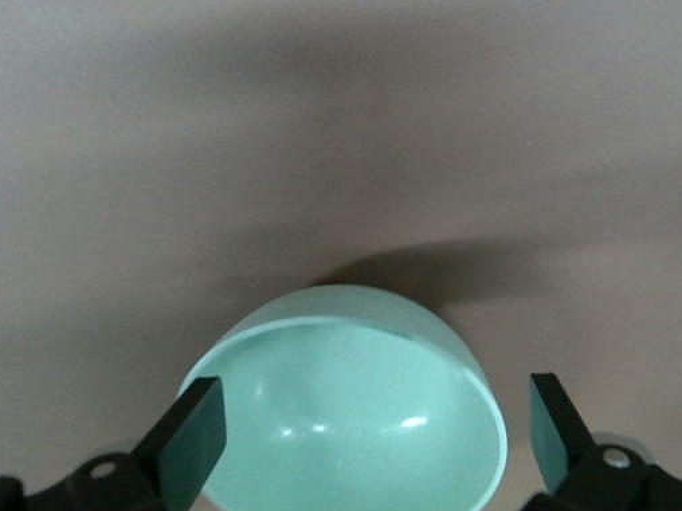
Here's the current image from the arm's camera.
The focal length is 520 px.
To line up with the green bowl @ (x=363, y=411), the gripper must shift left.
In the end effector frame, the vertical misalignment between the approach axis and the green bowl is 6.0 centimeters down.
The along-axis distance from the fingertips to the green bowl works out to 8.8 centimeters.
